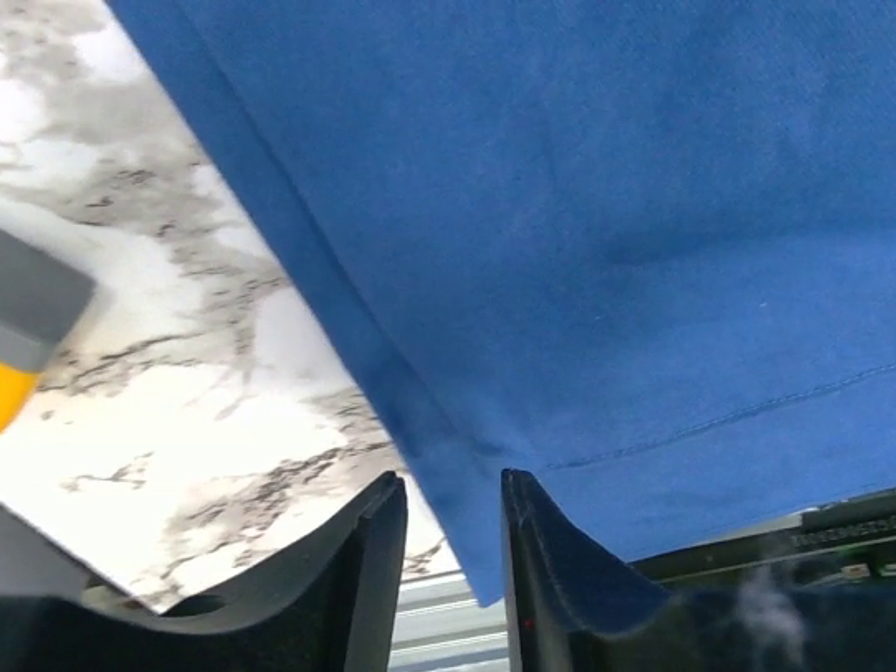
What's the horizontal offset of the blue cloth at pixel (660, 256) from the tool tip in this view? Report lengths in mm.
Right by 42 mm

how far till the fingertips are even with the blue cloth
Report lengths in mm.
~23 mm

